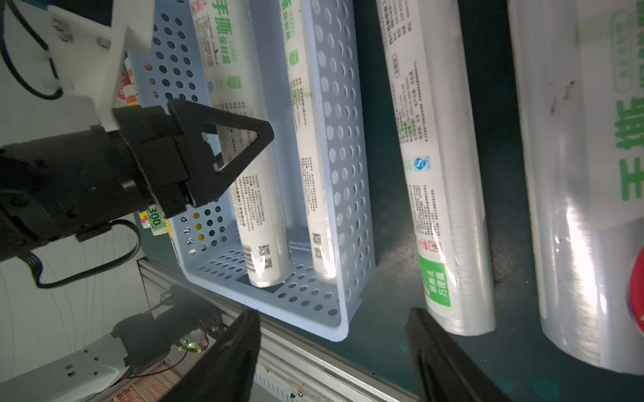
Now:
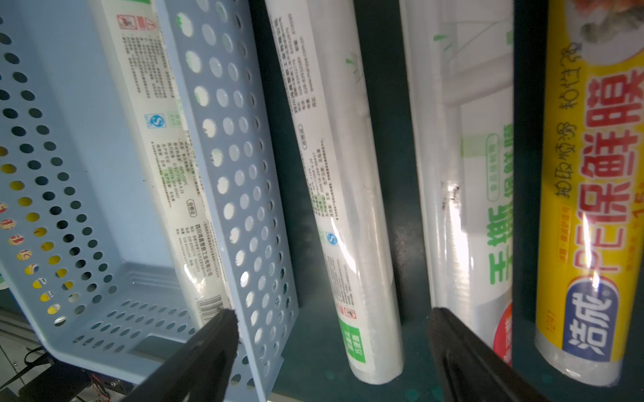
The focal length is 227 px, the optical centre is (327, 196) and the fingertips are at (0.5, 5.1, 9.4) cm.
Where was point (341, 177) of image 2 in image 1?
[432, 97]
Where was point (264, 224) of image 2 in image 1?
[352, 162]
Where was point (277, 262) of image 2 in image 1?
[359, 205]
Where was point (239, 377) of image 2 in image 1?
[321, 309]
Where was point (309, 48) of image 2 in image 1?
out of view
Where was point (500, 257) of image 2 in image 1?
[637, 165]
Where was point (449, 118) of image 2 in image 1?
[557, 3]
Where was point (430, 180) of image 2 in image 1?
[534, 85]
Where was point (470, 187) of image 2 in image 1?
[589, 79]
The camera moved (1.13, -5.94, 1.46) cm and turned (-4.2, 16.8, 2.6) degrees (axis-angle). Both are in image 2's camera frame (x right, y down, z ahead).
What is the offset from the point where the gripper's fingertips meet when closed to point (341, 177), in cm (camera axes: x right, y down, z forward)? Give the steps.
Match in image 1: (432, 97)
Lens distortion: small
With the camera's turn undone = (432, 97) rotated by (4.2, -16.8, -2.6) degrees = (357, 83)
Parallax in y = 83 - 177 = -94 px
Pixels from centre = 83 - 196 = -113 px
Depth = (focal length * move down - pixels from centre * move ahead) / parallax = (227 * (-5.94) - (-113) * 1.46) / (-94) = (-1348.38 - (-164.98)) / (-94) = -1183.4 / (-94) = 12.6 cm
Right of the camera = (x - centre x) * depth / focal length = (341 - 327) * 12.6 / 227 = 0.8 cm
Down from the camera = (y - centre y) * depth / focal length = (177 - 196) * 12.6 / 227 = -1.1 cm
From the fingertips = (right, down, depth) - fingertips = (0.8, -1.1, 12.6) - (0.5, 5.1, 9.4) = (0.3, -6.2, 3.2) cm
Between the fingers? no
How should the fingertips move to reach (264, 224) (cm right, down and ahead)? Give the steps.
Match in image 1: (352, 162)
Lens distortion: small
With the camera's turn undone = (352, 162) rotated by (4.2, -16.8, -2.6) degrees = (283, 145)
Parallax in y = 145 - 224 = -79 px
Pixels from centre = 145 - 196 = -51 px
Depth = (focal length * move down - pixels from centre * move ahead) / parallax = (227 * (-5.94) - (-51) * 1.46) / (-79) = (-1348.38 - (-74.46)) / (-79) = -1273.92 / (-79) = 16.1 cm
Right of the camera = (x - centre x) * depth / focal length = (264 - 327) * 16.1 / 227 = -4.5 cm
Down from the camera = (y - centre y) * depth / focal length = (224 - 196) * 16.1 / 227 = 2.0 cm
From the fingertips = (right, down, depth) - fingertips = (-4.5, 2.0, 16.1) - (0.5, 5.1, 9.4) = (-5.0, -3.1, 6.7) cm
Between the fingers? no
